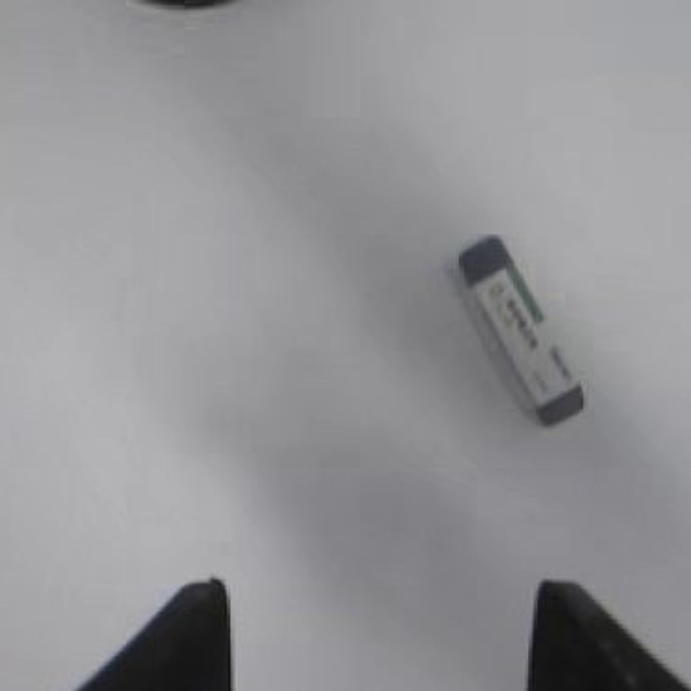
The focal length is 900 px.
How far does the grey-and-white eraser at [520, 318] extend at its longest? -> 6.5 centimetres
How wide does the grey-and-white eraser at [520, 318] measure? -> 1.7 centimetres
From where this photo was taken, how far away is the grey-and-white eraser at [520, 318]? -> 28.5 centimetres
